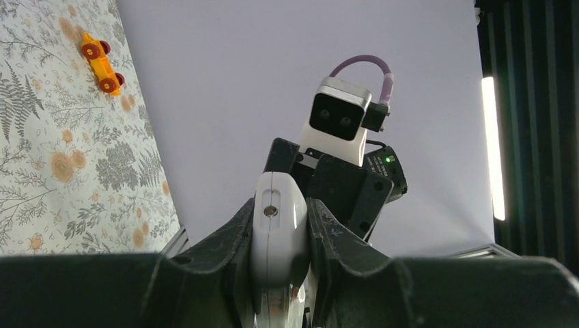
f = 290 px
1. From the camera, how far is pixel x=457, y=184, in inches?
About 35.2 in.
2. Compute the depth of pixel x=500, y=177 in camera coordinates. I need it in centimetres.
I'd estimate 238.3 cm.
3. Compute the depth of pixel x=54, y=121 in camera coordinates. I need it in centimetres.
Around 43.3 cm.
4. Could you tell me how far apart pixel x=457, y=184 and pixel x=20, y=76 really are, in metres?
It comes to 1.025 m.
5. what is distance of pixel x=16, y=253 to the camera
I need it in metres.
That's 0.330 m.
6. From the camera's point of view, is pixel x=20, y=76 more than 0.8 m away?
no
